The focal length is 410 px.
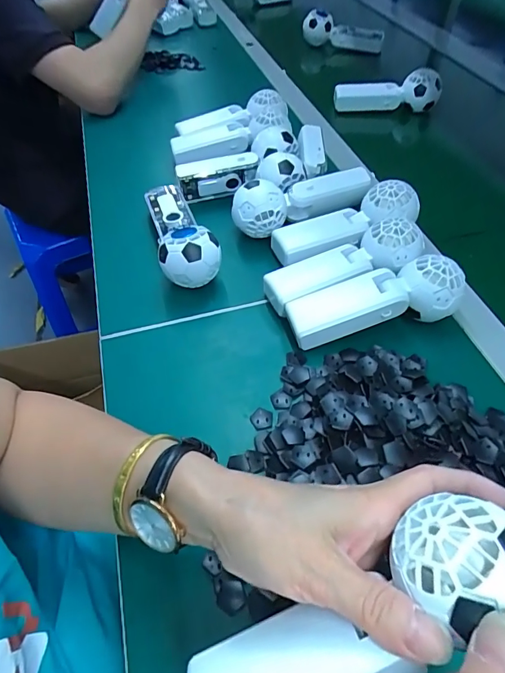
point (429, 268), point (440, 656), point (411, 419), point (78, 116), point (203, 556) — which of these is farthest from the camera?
point (78, 116)

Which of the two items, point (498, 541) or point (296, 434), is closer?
point (498, 541)

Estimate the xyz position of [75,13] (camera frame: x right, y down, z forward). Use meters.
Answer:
(-0.440, -0.801, 1.029)

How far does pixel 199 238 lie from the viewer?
408 mm

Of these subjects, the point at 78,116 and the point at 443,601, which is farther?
the point at 78,116

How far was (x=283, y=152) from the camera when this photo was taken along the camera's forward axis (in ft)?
1.709

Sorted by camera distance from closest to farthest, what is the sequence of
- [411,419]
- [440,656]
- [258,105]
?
[440,656] → [411,419] → [258,105]

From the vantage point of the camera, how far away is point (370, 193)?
18.48 inches

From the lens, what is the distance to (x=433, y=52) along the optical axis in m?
1.612

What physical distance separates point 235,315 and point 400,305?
162mm

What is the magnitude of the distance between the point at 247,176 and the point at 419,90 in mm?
385

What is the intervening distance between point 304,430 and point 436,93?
0.665 meters

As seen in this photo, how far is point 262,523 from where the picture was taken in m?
0.190

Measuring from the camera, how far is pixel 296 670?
18.2 cm

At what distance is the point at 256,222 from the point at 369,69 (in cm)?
76.4

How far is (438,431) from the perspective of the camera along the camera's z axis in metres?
0.320

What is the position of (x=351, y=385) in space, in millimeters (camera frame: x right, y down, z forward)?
(84, 42, 351)

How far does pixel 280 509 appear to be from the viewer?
0.193 m

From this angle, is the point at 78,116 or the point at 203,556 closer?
the point at 203,556

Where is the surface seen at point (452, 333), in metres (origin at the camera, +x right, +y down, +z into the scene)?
(0.196, -0.002, 0.407)

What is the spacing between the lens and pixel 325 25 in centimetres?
89.0

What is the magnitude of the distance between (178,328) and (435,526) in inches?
11.96

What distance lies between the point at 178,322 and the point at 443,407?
25.8 centimetres
